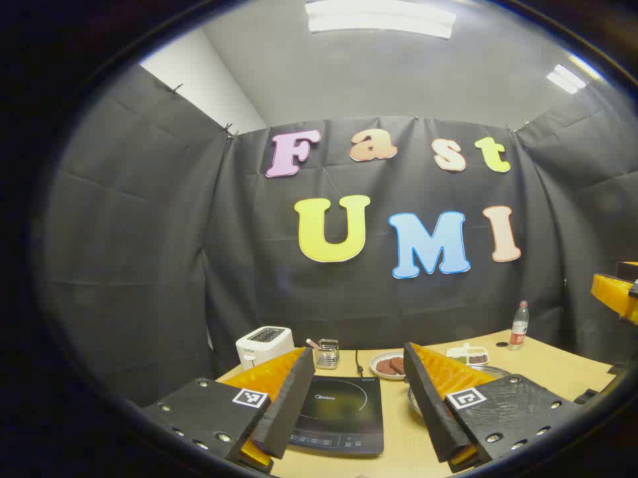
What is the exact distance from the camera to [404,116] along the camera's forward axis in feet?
3.405

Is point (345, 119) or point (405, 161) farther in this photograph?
point (345, 119)

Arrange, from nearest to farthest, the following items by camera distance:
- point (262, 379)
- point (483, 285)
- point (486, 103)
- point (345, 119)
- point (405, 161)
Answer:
point (262, 379), point (483, 285), point (405, 161), point (345, 119), point (486, 103)

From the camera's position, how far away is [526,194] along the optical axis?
75.2cm

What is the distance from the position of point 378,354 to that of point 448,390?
0.870 meters

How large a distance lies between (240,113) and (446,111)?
7.132 feet

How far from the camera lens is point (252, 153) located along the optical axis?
3.797ft

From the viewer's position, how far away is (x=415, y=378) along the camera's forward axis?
93 millimetres

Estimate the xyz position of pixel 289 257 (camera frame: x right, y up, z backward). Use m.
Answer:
(-0.140, -0.099, -0.980)

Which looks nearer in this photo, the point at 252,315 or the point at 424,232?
the point at 424,232

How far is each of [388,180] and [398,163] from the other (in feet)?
0.418

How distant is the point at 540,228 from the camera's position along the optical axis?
693 millimetres

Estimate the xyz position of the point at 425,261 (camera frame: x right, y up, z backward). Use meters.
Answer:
(0.471, -0.114, -0.860)

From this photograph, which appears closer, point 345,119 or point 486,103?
point 345,119

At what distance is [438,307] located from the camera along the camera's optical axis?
31.98 inches

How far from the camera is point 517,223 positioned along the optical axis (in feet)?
2.507

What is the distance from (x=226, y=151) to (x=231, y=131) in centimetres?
33.0

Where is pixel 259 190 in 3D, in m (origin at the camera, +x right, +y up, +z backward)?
(-0.325, 0.293, -1.082)

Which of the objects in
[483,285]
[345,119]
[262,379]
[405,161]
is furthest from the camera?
[345,119]

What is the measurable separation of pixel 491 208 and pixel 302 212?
38.01 inches

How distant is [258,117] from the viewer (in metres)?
1.996

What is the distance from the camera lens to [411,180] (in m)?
0.931

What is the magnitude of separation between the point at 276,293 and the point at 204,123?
1.279 metres
